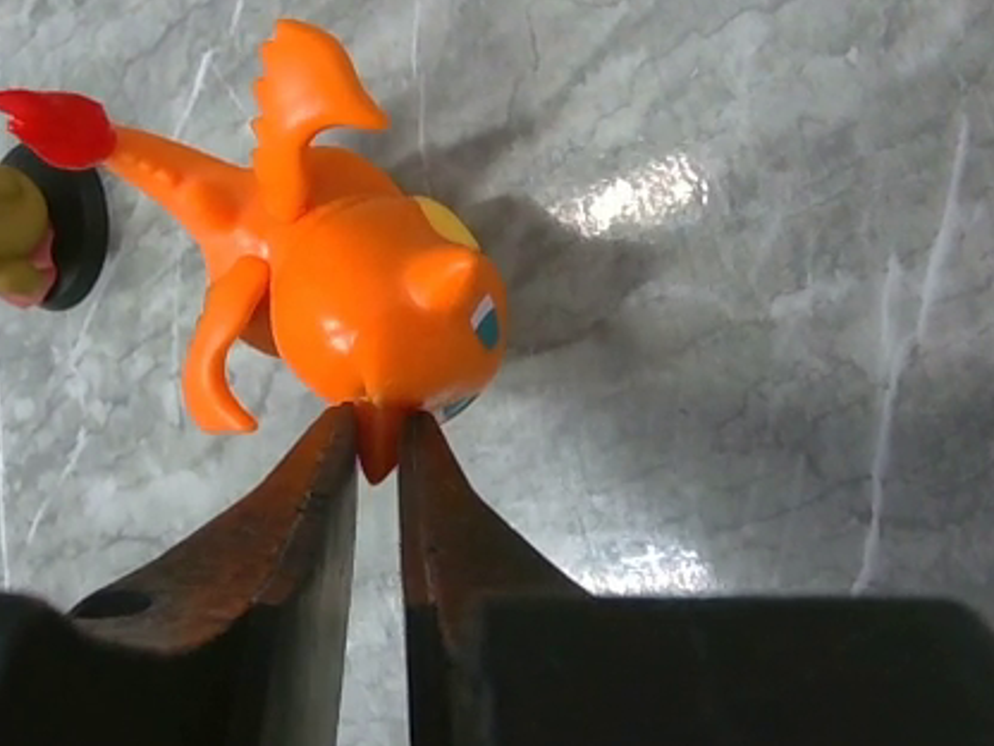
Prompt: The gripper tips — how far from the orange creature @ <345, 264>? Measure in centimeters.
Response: I'd put it at 2.7cm.

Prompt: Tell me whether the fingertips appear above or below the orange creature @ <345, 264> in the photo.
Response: The fingertips appear below the orange creature @ <345, 264> in the photo.

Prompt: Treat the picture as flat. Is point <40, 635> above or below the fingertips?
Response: In the picture, point <40, 635> is below the fingertips.

